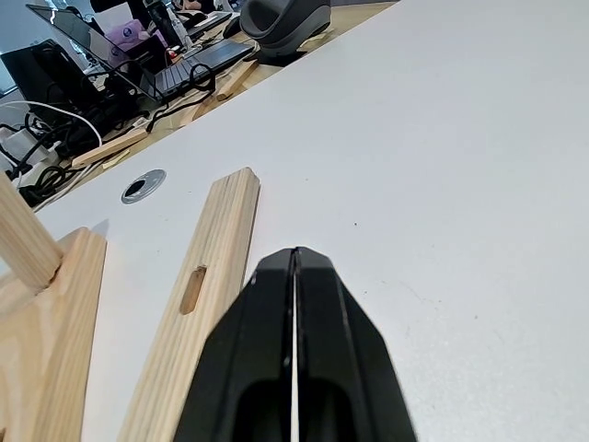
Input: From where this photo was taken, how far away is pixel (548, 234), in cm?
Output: Approximately 12.5 cm.
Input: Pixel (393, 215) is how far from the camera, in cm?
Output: Approximately 16.5 cm.
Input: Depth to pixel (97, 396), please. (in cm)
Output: Approximately 15.7 cm.
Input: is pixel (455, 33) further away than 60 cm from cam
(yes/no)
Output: No.
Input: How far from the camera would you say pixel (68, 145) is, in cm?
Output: Approximately 59.2 cm.
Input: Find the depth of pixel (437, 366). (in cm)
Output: Approximately 10.8 cm.
